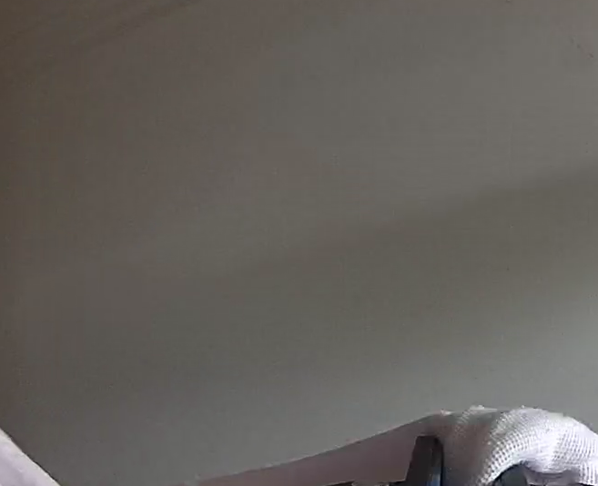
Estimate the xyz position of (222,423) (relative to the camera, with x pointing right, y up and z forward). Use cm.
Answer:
(-13.4, -29.2, 107.7)

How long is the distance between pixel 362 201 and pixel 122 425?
642 mm

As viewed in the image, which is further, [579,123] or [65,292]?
[65,292]

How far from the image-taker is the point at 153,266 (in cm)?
116.4

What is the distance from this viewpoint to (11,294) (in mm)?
1415

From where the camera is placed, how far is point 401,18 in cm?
91.4

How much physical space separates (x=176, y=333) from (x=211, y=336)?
0.08 metres

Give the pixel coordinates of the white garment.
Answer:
(527, 438)

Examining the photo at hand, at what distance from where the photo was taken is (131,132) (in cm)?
120.7

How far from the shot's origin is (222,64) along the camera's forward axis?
3.589ft

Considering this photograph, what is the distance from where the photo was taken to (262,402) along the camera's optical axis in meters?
1.03

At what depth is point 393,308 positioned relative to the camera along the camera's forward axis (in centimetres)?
90.9

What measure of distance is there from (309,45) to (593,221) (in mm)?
503

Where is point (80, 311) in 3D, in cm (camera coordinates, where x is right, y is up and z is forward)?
(-43.7, -12.7, 127.4)

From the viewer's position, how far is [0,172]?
1.46 m

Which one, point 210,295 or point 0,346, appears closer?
point 210,295

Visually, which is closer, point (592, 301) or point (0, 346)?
point (592, 301)

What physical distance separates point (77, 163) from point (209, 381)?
0.53 metres
